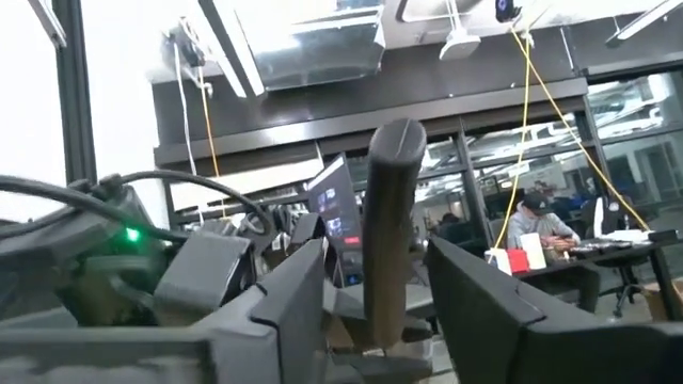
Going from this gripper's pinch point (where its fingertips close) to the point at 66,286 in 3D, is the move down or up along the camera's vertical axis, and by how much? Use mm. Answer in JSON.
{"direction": "down", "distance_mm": 33}

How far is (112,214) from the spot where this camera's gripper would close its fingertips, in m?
0.156

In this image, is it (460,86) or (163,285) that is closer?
(163,285)

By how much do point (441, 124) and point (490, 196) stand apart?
0.983 m

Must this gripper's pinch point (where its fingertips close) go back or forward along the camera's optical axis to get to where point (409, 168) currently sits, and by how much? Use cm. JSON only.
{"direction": "back", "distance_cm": 2.7}

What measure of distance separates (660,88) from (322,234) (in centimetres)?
532.4

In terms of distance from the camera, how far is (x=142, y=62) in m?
3.166

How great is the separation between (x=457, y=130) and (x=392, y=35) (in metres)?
1.261

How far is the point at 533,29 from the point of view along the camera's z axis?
3883mm

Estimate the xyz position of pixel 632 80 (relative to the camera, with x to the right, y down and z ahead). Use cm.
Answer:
(329.5, -128.6, 396.9)

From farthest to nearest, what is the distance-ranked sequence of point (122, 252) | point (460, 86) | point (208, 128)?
point (460, 86), point (208, 128), point (122, 252)

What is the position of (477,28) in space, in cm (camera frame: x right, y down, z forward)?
(136.1, -172.2, 362.4)

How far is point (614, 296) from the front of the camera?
3.511 m

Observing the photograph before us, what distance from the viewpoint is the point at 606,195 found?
3608 mm

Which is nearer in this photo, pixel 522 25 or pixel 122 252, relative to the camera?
pixel 122 252

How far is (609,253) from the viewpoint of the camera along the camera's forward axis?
93.13 inches

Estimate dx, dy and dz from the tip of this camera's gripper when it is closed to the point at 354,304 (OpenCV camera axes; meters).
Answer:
(-0.007, 0.052, 0.105)

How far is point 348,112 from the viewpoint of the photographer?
3.693 metres

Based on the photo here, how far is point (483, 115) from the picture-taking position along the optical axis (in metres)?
3.914

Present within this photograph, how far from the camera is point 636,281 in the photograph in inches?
133.93

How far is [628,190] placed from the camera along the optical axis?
3.778 metres

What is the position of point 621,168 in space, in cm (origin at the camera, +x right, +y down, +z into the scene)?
(305.5, -25.8, 382.4)

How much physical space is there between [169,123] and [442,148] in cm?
294.8

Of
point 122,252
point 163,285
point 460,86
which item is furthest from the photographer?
point 460,86

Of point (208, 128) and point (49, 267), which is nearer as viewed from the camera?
point (49, 267)

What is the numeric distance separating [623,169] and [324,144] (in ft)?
10.978

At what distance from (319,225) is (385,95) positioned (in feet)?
12.066
